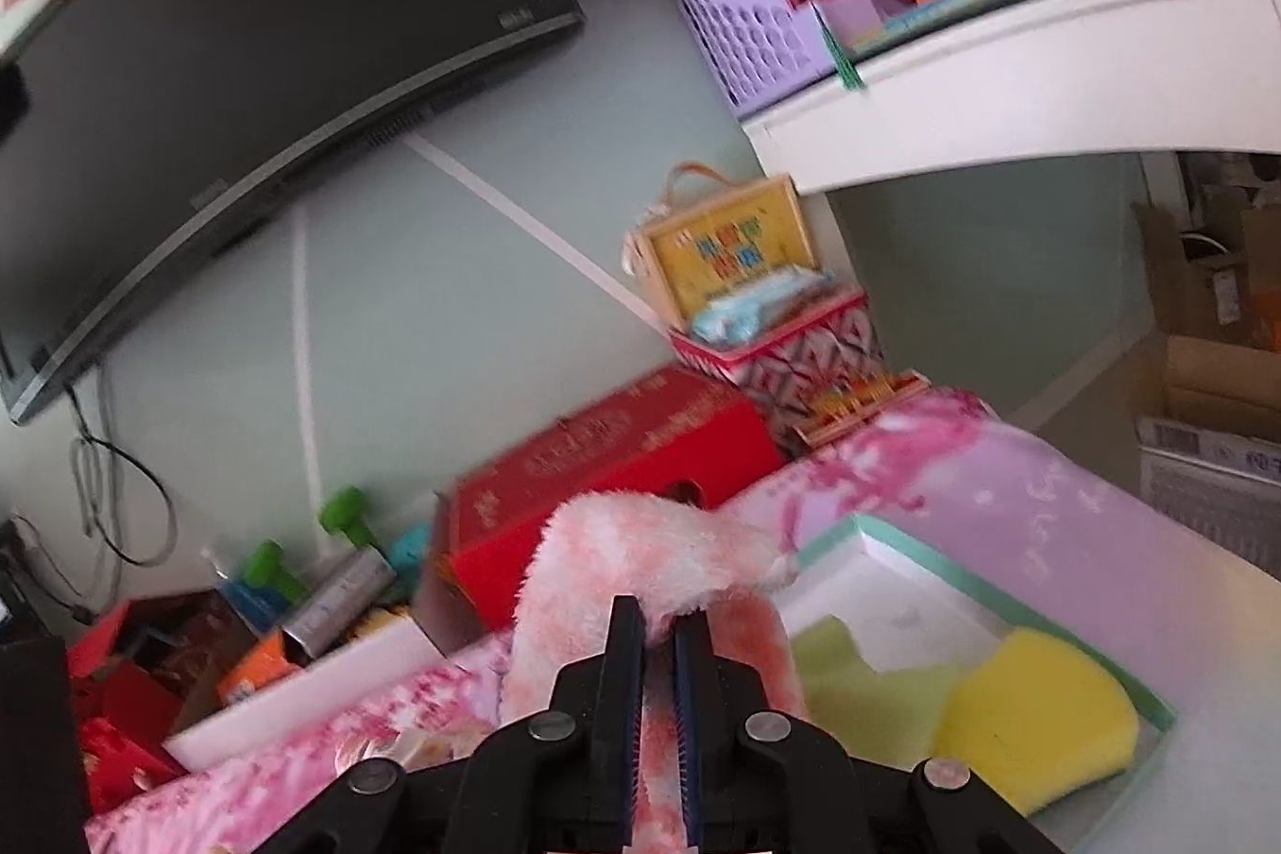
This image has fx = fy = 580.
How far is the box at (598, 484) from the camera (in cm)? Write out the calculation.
Actual span ≈ 32.9 cm
Endpoints: (449, 568), (749, 401)
Apparent span = √((749 − 449)² + (568 − 401)²) = 343 px
Depth = focal length × actual span / apparent span = 580 × 32.9 / 343 = 55.6 cm
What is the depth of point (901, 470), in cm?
39.4
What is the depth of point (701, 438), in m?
0.553
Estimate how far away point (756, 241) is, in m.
0.667
